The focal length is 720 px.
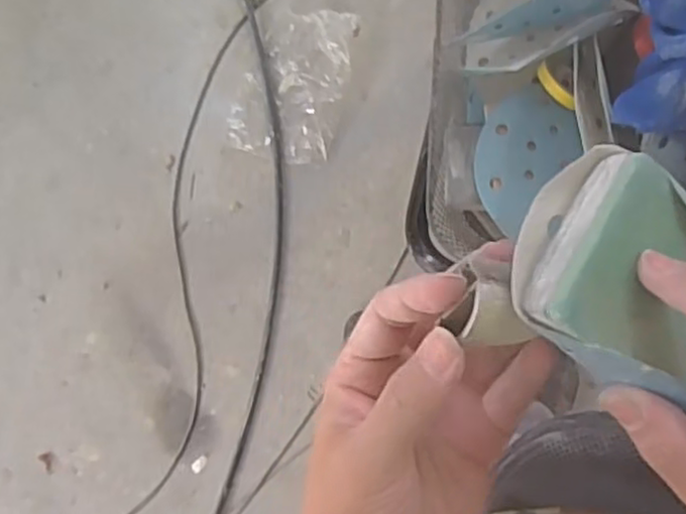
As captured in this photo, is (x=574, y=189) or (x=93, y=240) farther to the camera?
(x=93, y=240)

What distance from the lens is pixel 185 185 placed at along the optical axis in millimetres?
1438

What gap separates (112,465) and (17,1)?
3.140 ft

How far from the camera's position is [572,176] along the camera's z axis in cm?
26.0

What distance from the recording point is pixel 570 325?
23.4 centimetres

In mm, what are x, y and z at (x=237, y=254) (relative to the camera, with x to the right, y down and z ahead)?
(-201, -7, 1413)

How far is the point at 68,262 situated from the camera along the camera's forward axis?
1465 millimetres

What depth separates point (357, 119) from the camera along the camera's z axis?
138.2 cm

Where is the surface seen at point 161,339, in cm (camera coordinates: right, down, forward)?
(-34.7, 15.7, 144.0)

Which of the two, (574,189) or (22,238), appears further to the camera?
(22,238)

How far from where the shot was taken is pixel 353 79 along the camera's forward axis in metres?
1.37

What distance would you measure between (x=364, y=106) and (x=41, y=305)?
0.74m

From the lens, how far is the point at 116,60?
1.48m

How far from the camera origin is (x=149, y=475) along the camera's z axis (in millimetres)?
1426

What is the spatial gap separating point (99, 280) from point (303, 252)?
0.41 m

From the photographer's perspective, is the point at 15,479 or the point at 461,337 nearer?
the point at 461,337

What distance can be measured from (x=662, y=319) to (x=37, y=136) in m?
1.47

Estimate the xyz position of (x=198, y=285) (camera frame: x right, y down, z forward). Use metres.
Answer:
(-0.276, 0.053, 1.420)

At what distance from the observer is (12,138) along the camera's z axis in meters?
1.51

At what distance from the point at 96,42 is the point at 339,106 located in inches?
20.59

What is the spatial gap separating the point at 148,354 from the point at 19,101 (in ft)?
1.93
